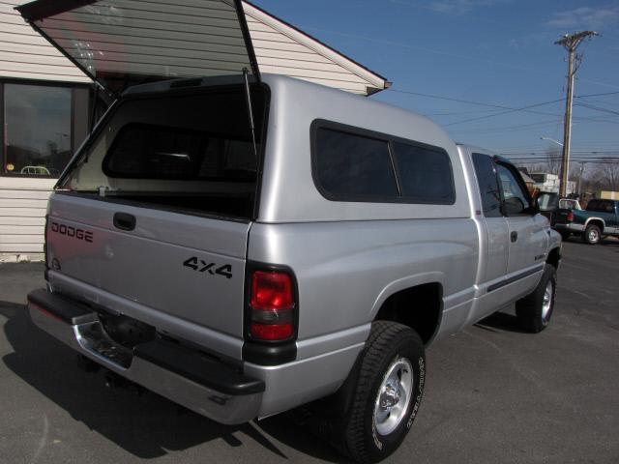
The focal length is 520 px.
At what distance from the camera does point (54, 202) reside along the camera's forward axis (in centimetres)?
326

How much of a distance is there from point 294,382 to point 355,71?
7.84m

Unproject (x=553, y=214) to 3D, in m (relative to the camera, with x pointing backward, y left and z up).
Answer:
(-6.41, -3.01, 0.22)

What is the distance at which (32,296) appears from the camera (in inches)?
127

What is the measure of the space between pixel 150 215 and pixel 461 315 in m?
2.36

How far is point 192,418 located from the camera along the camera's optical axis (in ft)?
11.1

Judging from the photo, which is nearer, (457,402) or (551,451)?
(551,451)

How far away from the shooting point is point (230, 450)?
302cm

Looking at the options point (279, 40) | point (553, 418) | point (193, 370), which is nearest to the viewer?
point (193, 370)

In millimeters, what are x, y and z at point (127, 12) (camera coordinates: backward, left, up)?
(-2863, 1006, 1214)

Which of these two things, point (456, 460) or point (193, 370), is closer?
point (193, 370)

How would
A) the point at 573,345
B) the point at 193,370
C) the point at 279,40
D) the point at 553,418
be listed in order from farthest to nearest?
the point at 279,40
the point at 573,345
the point at 553,418
the point at 193,370

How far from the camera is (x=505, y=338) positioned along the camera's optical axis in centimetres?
561

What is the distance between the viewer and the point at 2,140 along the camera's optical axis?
7.86m

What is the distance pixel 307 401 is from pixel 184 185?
2355 mm

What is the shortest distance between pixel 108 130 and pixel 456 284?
2.65 meters

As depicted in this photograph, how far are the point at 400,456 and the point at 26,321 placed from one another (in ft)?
12.8

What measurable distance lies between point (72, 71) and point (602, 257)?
14.4 metres

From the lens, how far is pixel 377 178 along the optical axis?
3.04 meters

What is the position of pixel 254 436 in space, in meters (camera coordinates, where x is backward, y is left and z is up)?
(-3.21, 0.34, -1.26)

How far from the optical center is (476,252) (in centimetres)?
381

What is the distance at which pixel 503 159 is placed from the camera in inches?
188

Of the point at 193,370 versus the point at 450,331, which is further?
the point at 450,331
